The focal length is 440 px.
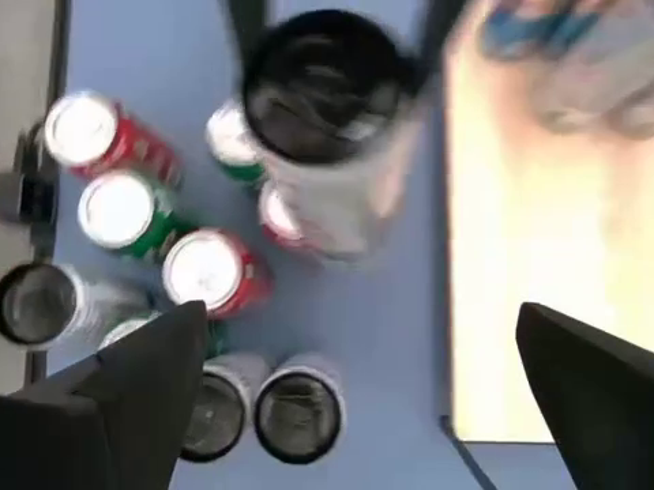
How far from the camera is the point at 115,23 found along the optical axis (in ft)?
1.518

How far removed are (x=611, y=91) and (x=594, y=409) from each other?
12.40 inches

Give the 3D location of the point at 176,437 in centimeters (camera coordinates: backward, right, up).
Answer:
(-8.9, -3.1, -3.9)

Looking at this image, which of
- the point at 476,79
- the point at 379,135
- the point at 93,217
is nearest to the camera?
the point at 379,135

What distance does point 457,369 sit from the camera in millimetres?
372

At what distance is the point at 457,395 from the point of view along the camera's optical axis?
1.210ft

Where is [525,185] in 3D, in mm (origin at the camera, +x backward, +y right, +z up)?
(-389, 175, 52)

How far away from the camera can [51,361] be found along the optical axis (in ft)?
1.380

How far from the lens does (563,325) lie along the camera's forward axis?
0.294 ft

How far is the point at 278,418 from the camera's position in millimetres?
266

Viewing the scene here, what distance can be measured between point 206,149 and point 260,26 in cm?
32.0

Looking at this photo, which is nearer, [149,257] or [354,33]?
[354,33]

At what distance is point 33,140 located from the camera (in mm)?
429

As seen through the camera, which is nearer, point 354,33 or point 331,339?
point 354,33

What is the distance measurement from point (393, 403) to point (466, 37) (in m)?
0.346

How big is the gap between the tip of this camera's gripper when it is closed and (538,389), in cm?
4.0

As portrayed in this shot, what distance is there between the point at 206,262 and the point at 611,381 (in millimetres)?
271

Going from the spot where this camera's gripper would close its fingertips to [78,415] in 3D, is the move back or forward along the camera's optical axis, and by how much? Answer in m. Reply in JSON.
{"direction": "back", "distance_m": 0.050}

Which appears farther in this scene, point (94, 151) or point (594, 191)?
point (594, 191)

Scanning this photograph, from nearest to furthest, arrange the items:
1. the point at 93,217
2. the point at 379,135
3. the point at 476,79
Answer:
the point at 379,135 → the point at 93,217 → the point at 476,79

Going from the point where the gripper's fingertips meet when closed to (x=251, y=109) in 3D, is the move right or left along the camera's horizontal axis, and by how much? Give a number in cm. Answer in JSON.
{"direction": "left", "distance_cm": 3.5}

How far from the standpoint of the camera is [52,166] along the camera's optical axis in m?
0.440

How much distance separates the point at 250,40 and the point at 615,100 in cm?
30.5

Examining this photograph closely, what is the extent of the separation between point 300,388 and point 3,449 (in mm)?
234

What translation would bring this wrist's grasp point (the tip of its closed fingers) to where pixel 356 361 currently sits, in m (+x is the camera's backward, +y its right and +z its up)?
(-0.306, 0.017, -0.090)

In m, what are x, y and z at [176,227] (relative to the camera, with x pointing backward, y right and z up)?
(-0.349, -0.119, 0.013)

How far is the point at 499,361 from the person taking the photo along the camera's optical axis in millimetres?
370
